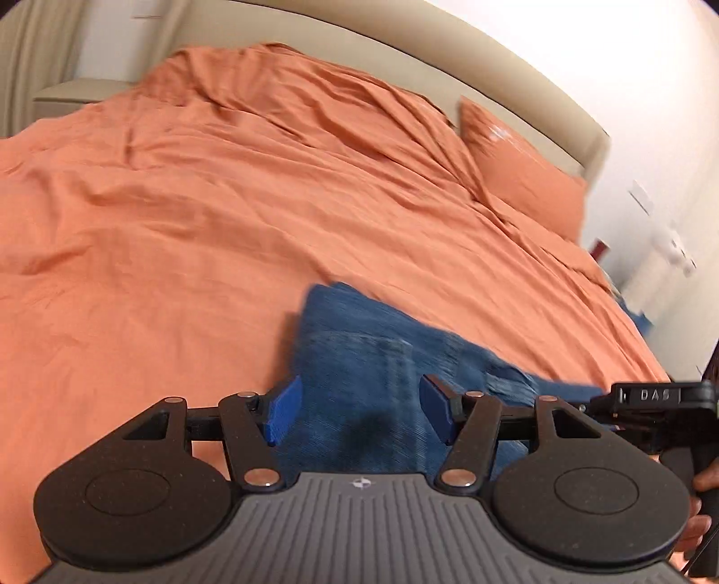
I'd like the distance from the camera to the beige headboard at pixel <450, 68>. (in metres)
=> Close to 0.984m.
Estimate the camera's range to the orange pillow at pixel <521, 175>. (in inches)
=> Looks like 39.6in.
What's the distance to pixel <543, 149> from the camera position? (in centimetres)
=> Roughly 118.3cm from the viewpoint.
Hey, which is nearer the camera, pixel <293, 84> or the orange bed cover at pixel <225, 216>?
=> Pretty sure it's the orange bed cover at pixel <225, 216>.
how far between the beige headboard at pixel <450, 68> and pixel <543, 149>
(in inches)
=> Roughly 21.3in in a straight line.
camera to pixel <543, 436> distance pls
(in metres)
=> It's about 0.070m away.
